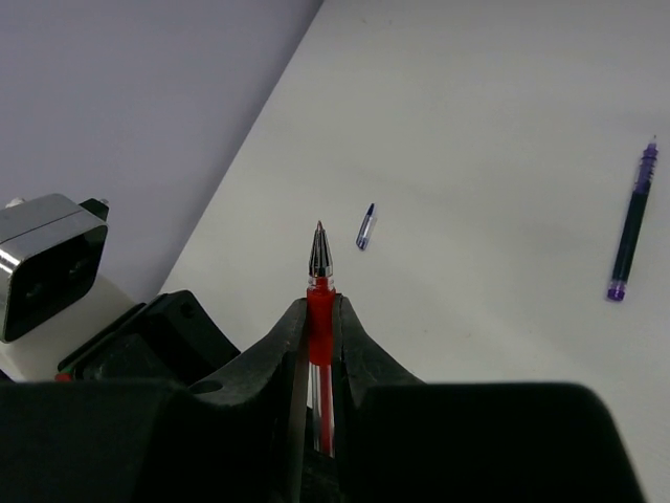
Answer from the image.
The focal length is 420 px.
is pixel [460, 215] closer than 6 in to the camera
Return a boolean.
False

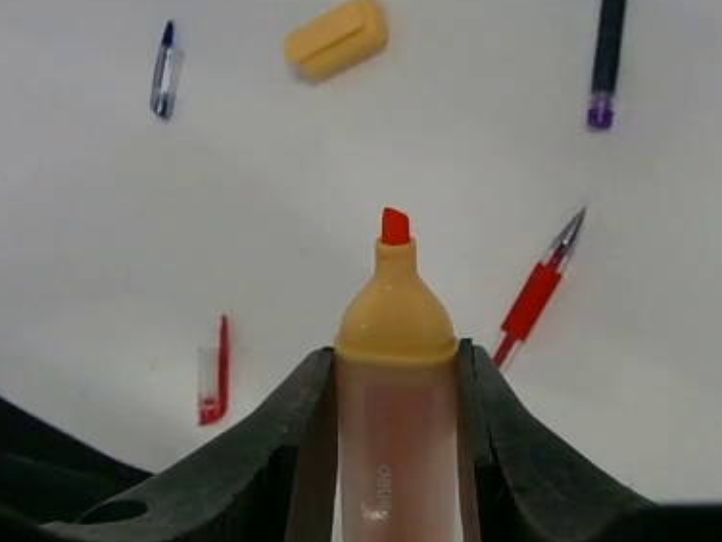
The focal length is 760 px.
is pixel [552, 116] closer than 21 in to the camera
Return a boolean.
True

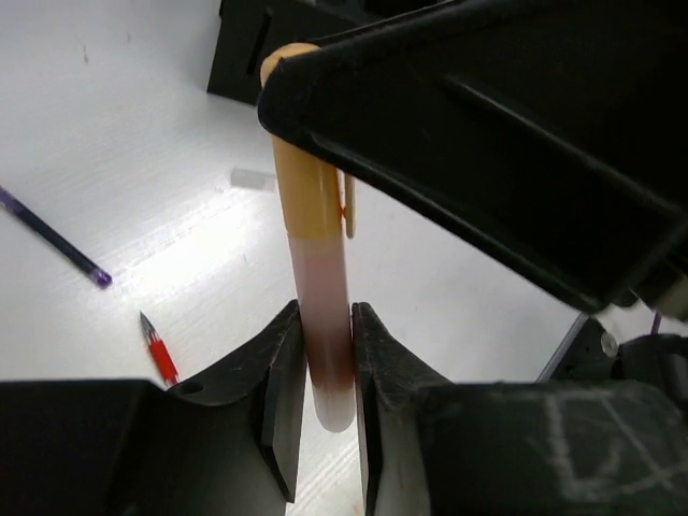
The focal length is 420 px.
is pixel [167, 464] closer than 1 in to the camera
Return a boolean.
False

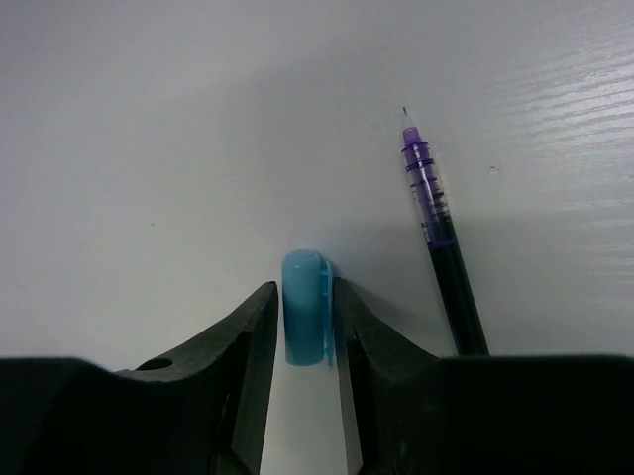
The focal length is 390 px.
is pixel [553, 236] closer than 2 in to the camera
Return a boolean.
False

